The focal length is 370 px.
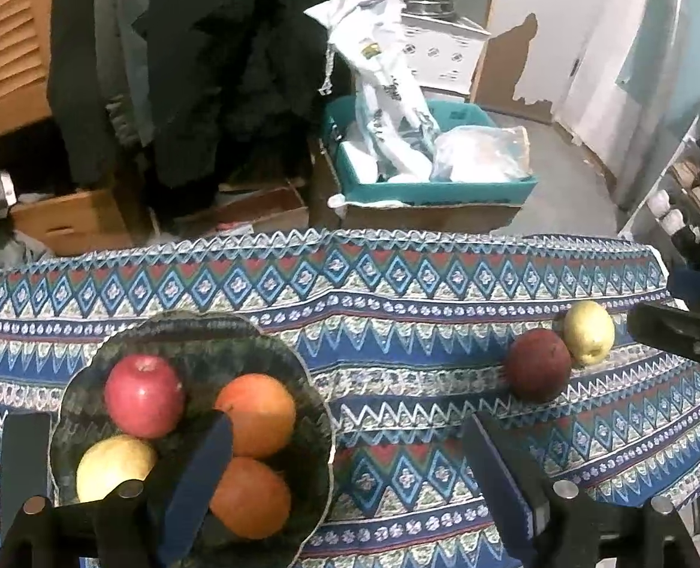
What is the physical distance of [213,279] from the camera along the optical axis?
0.369 m

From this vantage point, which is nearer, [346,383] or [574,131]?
[346,383]

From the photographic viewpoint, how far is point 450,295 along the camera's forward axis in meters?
0.397

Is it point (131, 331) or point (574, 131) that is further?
point (574, 131)

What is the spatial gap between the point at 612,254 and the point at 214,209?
78.4cm

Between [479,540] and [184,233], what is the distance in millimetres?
753

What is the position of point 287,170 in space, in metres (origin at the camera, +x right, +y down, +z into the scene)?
(-0.141, -0.263, 0.809)

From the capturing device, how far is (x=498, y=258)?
42.3 centimetres

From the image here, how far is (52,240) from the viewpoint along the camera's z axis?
0.693 meters

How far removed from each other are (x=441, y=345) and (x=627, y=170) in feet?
4.966

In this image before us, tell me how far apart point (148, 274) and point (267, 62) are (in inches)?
15.84

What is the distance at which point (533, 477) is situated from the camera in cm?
7.3

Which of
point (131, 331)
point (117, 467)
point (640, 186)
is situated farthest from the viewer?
point (640, 186)

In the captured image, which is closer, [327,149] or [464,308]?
[464,308]

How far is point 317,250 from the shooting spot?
15.45 inches

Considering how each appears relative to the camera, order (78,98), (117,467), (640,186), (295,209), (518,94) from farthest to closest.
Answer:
(518,94) → (640,186) → (295,209) → (78,98) → (117,467)

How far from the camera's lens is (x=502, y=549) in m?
0.231

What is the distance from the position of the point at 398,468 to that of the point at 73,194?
83.5 centimetres

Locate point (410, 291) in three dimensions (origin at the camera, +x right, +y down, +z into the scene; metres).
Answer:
(0.064, 0.007, 0.386)

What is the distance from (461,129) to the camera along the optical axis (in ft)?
1.877

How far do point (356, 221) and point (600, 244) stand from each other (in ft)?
1.293

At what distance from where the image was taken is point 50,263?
341 millimetres

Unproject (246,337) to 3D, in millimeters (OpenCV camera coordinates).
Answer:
(-86, 44, 296)
